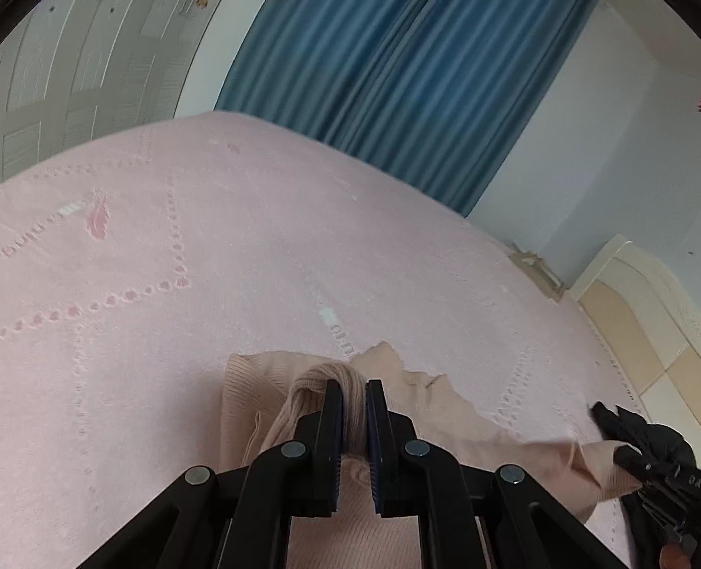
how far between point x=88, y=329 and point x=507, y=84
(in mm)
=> 2254 millimeters
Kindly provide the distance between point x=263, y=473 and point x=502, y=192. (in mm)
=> 2290 millimeters
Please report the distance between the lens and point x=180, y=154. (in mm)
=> 618 millimeters
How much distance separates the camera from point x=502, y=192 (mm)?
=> 1940 millimeters
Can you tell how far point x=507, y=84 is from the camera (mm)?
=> 1496 millimeters
